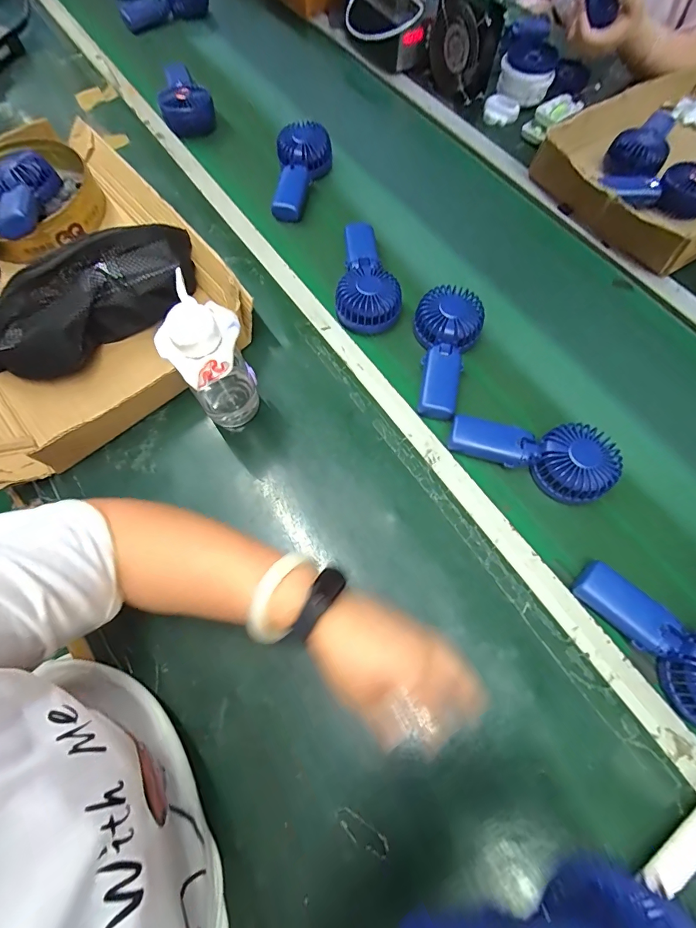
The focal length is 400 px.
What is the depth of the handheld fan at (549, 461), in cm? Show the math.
Endpoints: (449, 448), (622, 461)
Actual size ≈ 19.8 cm
Size in the image = √((622 − 449)² + (461 − 448)²) = 173 px
Depth = focal length × actual size / size in the image = 400 × 19.8 / 173 = 45.8 cm
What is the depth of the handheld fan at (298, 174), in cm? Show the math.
Endpoints: (306, 121), (297, 222)
Actual size ≈ 16.4 cm
Size in the image = √((306 − 297)² + (222 − 121)²) = 101 px
Depth = focal length × actual size / size in the image = 400 × 16.4 / 101 = 65.0 cm
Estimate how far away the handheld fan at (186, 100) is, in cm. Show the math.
Endpoints: (180, 62), (180, 139)
Actual size ≈ 13.4 cm
Size in the image = 139 − 62 = 77 px
Depth = focal length × actual size / size in the image = 400 × 13.4 / 77 = 69.6 cm
